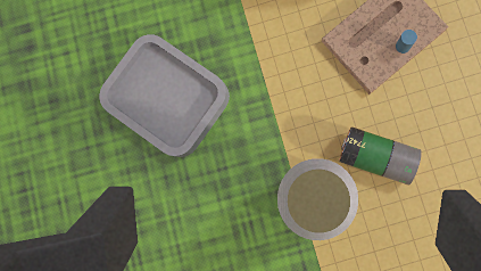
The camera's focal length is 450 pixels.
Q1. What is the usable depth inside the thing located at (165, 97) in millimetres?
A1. ~8mm

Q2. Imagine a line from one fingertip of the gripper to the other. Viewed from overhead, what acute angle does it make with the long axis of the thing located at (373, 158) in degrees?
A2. ~18°

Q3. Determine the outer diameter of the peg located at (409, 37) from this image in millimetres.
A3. ~11mm

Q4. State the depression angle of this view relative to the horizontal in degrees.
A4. ~79°

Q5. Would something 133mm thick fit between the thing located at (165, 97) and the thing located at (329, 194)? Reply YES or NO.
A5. NO

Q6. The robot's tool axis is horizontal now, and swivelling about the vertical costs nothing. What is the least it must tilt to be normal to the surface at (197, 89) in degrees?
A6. ~90°

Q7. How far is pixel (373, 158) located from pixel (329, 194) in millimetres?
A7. ~94mm

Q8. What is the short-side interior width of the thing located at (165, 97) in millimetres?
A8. ~55mm

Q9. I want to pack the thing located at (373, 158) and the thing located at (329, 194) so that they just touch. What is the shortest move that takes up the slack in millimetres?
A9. ~7mm

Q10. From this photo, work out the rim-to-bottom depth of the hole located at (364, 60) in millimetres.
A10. ~4mm

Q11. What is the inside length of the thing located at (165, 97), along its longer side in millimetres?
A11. ~70mm

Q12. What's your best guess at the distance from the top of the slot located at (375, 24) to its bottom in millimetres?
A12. ~5mm

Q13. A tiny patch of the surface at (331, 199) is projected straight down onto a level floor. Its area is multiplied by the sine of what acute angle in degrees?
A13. ~90°

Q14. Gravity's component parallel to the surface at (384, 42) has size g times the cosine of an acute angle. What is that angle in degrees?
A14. ~90°

